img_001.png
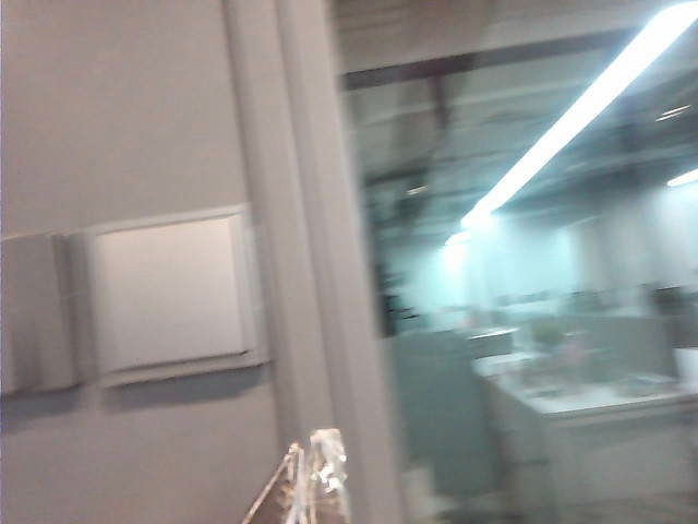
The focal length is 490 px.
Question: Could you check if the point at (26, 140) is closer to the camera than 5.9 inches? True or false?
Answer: false

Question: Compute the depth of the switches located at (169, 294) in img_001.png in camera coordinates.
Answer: approx. 10.9 inches

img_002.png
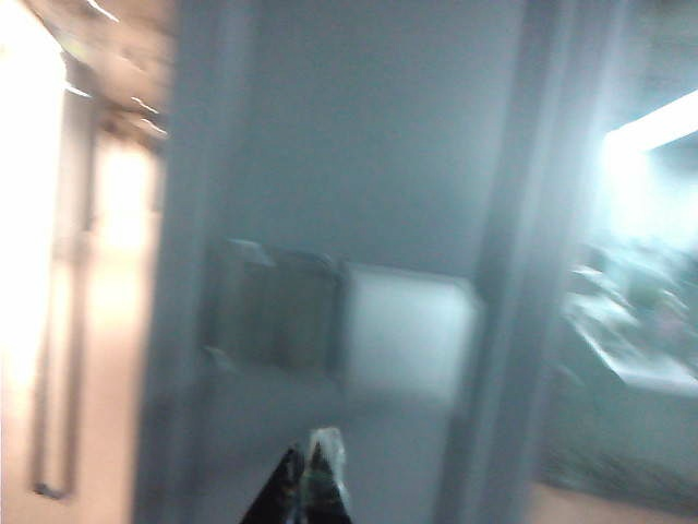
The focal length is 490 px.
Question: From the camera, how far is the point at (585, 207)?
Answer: approx. 12.8 inches

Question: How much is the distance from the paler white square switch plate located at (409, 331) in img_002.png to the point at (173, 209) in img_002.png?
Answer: approx. 8.1 inches

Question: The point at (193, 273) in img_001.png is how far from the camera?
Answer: approx. 10.9 inches

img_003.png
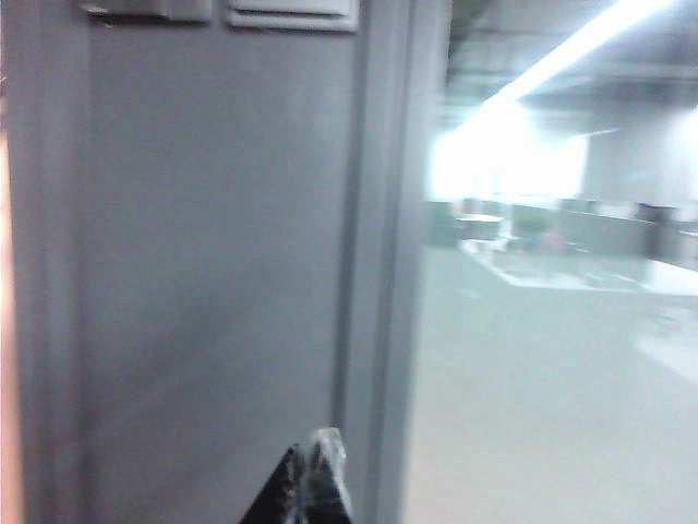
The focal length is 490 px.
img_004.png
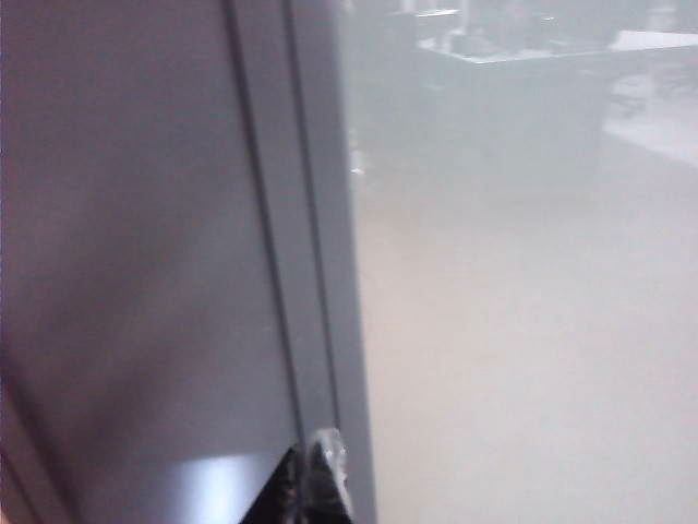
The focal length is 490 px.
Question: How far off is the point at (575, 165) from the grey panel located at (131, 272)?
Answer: approx. 12.2 inches

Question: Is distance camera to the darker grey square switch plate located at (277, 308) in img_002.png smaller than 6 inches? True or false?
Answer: false

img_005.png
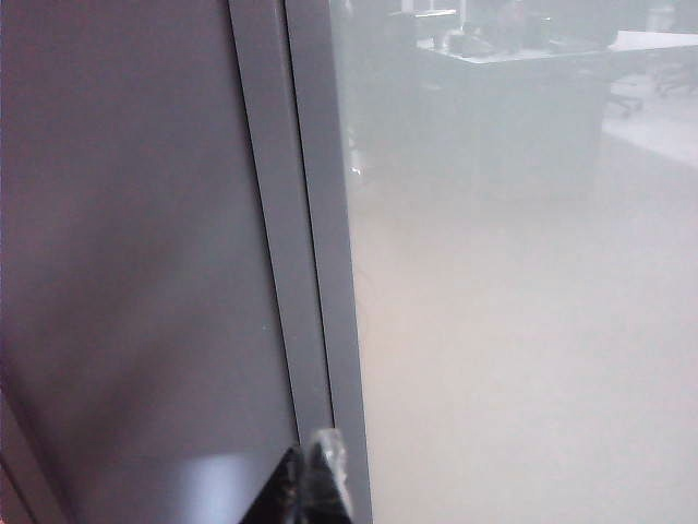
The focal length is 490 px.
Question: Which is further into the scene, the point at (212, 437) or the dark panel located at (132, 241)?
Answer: the point at (212, 437)

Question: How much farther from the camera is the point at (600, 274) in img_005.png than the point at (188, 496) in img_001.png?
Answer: 4.0 inches

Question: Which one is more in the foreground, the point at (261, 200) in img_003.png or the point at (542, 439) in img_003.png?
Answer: the point at (261, 200) in img_003.png

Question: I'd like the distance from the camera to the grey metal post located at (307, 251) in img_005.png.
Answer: approx. 13.1 inches

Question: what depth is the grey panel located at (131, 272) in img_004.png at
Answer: approx. 13.2 inches

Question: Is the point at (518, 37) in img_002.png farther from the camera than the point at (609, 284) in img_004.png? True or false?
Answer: false

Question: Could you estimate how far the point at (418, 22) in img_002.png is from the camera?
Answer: approx. 13.4 inches

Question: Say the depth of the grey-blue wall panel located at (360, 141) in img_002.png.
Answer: approx. 14.0 inches

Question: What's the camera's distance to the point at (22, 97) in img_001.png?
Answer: approx. 12.2 inches

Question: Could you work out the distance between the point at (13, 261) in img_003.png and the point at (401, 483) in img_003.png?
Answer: approx. 13.4 inches

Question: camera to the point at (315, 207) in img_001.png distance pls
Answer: approx. 11.3 inches

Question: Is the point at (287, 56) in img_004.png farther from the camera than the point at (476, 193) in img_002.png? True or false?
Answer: false

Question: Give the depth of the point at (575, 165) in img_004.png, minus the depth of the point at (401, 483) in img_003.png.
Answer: -2.2 inches

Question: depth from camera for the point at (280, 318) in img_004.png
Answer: approx. 14.0 inches

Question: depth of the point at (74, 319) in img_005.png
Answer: approx. 13.5 inches

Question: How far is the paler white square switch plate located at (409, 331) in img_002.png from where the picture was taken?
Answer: approx. 13.7 inches

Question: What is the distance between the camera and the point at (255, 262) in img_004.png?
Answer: approx. 13.3 inches

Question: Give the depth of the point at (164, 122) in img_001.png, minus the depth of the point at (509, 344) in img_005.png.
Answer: -4.1 inches

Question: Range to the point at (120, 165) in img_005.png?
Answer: approx. 12.0 inches

